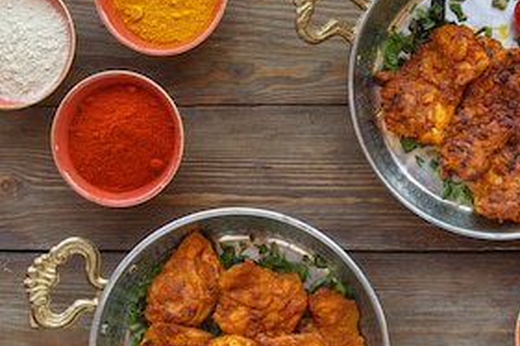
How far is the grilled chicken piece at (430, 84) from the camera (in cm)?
86.9
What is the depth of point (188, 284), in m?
0.867
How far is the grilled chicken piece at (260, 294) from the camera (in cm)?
87.1
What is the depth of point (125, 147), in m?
0.863
